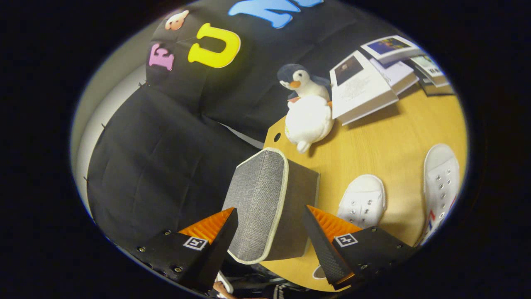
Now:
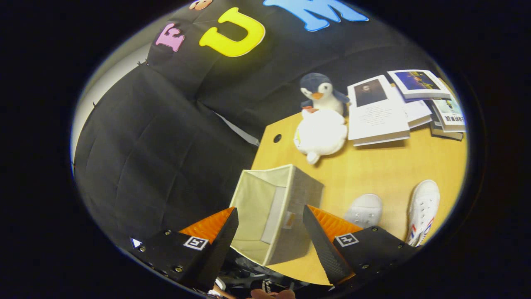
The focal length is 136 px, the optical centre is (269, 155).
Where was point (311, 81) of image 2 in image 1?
[285, 72]
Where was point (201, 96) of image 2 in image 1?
[204, 110]
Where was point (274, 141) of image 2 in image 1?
[275, 140]
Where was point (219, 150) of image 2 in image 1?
[228, 158]
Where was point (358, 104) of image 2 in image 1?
[339, 83]
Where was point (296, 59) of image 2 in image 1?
[276, 58]
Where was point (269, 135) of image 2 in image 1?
[270, 136]
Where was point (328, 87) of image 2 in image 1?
[303, 74]
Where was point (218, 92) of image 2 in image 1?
[217, 103]
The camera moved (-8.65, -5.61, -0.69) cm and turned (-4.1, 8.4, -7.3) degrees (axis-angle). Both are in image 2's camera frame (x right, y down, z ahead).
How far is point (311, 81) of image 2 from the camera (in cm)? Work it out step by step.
In image 1: (285, 72)
Lens distortion: too large to triangulate
Estimated depth: about 33.0 cm
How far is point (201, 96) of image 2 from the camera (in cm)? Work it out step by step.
In image 1: (204, 110)
Lens distortion: too large to triangulate
Estimated depth: about 87.3 cm
